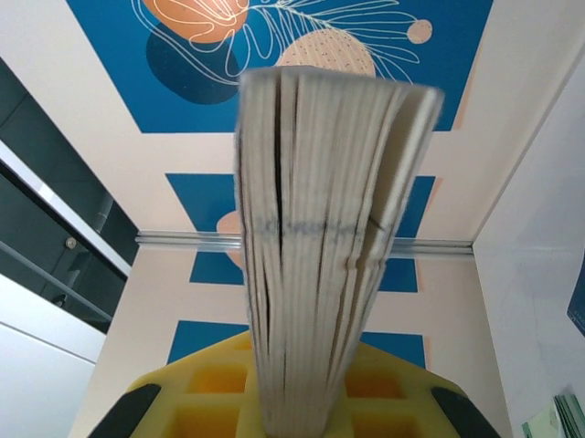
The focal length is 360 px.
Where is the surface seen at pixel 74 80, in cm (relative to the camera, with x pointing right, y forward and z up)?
(-39.0, 64.1, 25.0)

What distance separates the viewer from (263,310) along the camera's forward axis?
0.053m

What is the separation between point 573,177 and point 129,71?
712 mm

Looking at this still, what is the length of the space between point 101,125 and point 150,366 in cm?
56.9

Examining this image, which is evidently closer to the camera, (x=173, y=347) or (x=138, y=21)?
(x=138, y=21)

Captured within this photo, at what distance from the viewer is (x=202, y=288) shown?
970 mm

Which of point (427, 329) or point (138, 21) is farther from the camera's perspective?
point (427, 329)

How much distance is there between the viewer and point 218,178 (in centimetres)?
81.9

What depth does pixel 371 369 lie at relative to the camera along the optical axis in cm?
7.1

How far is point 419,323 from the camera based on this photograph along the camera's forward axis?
0.863m

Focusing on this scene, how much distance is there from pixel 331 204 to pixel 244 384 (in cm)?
4.4

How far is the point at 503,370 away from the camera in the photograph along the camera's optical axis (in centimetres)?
70.4

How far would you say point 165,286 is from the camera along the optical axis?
984 mm

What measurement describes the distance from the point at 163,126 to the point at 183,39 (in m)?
0.201

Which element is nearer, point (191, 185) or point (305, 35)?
point (305, 35)

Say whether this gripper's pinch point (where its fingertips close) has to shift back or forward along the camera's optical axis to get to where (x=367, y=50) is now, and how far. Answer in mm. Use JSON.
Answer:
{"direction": "forward", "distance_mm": 458}

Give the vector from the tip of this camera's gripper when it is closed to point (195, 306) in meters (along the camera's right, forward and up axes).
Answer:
(-0.253, 0.849, -0.196)

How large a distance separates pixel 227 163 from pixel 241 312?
388 millimetres

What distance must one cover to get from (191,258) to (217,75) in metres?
0.578

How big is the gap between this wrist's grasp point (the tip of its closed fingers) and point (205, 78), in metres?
0.601

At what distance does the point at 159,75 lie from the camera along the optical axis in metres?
0.612

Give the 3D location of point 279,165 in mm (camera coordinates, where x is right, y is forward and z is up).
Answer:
(-2, 47, 7)

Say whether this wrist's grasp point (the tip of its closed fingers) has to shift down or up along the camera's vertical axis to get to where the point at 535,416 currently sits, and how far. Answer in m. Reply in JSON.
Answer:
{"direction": "down", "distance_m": 0.280}

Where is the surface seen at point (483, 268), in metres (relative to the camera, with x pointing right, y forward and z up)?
(0.447, 0.829, -0.116)

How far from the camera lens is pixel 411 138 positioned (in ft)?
0.149
